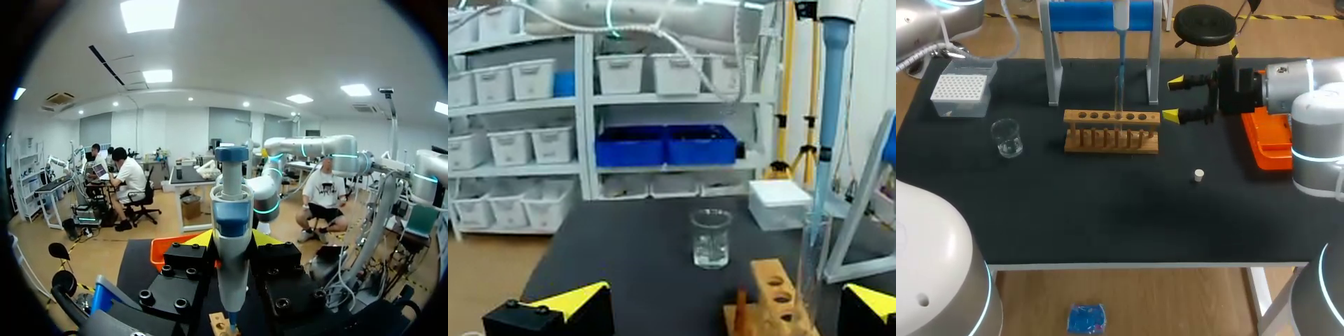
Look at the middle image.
[INFO] depth of the spot at pixel (533, 182): 222cm
[INFO] camera-to-spot at pixel (492, 286) distance: 159cm
[INFO] which farther the spot at pixel (774, 323) vs the spot at pixel (549, 52): the spot at pixel (549, 52)
[INFO] estimated depth of the spot at pixel (549, 176): 224cm
[INFO] camera range to the spot at pixel (748, 97): 188cm
